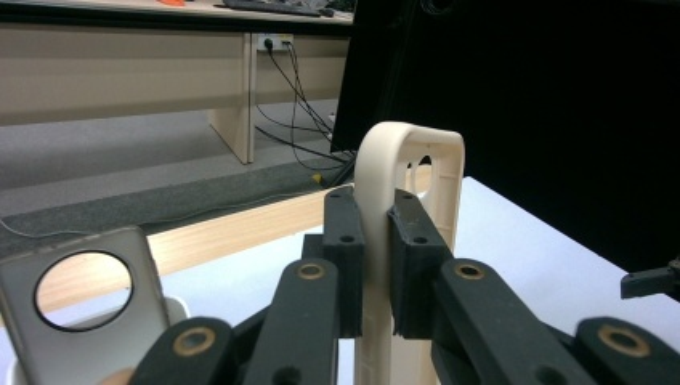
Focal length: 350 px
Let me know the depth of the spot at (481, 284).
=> 0.07 metres
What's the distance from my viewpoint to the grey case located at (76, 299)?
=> 0.37 metres
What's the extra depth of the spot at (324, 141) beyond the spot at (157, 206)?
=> 0.74 metres
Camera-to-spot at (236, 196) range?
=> 1.64 metres
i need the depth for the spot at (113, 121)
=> 2.07 metres
